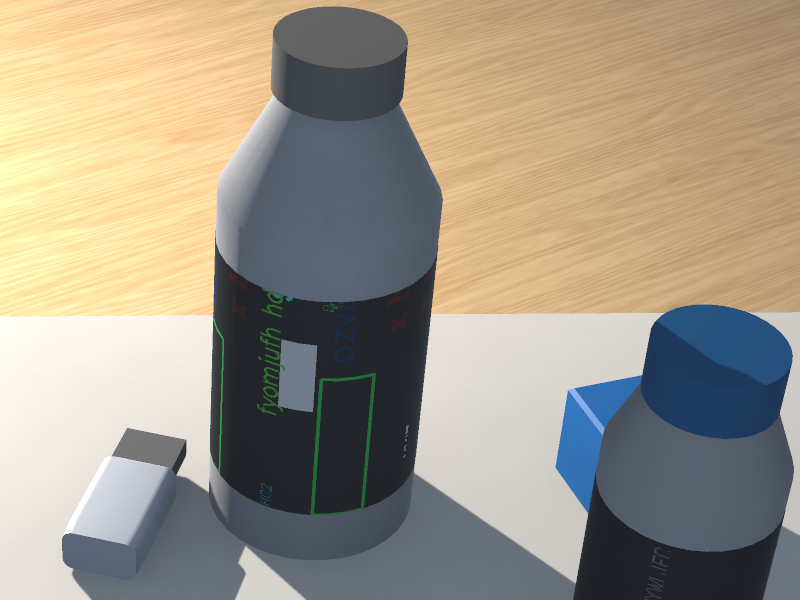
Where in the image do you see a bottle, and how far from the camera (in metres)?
[323, 296], 0.426 metres

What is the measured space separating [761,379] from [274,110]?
124mm

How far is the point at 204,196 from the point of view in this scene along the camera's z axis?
121.5 centimetres

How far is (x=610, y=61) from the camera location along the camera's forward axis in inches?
55.79

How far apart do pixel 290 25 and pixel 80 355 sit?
152 mm

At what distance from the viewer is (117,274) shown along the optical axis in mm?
1135

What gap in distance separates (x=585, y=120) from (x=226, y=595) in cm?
91.8

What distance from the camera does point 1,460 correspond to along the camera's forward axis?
1.620 ft

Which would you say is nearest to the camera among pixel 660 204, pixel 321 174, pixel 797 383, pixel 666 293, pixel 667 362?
pixel 667 362

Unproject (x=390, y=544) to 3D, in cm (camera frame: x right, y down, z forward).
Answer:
(-0.2, 6.2, 47.9)

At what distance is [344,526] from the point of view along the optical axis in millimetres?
467

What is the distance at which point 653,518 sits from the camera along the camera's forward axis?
15.72 inches

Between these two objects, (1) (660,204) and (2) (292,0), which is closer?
(1) (660,204)

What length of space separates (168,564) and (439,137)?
858 mm

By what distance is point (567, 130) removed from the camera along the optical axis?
52.14 inches

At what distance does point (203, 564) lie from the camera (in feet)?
1.534

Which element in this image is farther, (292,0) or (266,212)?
(292,0)

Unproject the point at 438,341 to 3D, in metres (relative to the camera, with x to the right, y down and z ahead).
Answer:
(0.011, 0.012, 0.553)
